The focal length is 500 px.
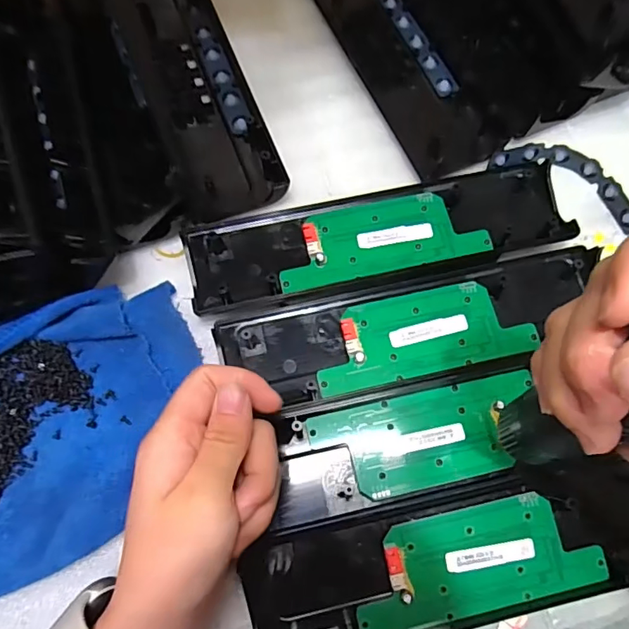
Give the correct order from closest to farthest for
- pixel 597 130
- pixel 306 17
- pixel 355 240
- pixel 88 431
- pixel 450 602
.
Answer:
pixel 450 602
pixel 88 431
pixel 355 240
pixel 597 130
pixel 306 17

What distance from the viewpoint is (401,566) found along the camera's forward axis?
24.7cm

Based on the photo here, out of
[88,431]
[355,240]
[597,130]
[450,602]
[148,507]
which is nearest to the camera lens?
[148,507]

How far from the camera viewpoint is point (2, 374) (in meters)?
0.306

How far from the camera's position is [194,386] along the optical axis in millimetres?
236

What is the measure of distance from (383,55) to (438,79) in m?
0.046

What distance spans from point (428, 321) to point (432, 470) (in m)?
0.091

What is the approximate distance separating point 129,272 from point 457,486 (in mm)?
244

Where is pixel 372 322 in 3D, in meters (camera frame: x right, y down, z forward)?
(0.037, 0.007, 0.310)

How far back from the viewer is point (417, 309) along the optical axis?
0.314 metres

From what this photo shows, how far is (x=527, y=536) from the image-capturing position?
253mm

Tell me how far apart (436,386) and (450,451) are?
4.0 centimetres

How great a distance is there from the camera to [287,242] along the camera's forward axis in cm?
34.4

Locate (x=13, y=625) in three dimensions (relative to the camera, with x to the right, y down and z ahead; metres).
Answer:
(-0.162, 0.169, 0.260)

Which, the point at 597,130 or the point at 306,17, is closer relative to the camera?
the point at 597,130

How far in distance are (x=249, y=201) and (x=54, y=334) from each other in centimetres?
15.0

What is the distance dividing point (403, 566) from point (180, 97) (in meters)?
0.344

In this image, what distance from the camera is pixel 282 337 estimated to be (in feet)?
1.036

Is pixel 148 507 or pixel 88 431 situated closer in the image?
pixel 148 507

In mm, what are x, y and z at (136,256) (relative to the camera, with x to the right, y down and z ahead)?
(-114, -35, 341)

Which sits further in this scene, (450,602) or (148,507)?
(450,602)

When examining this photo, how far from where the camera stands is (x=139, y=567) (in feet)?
0.648

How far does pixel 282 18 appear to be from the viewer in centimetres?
41.2
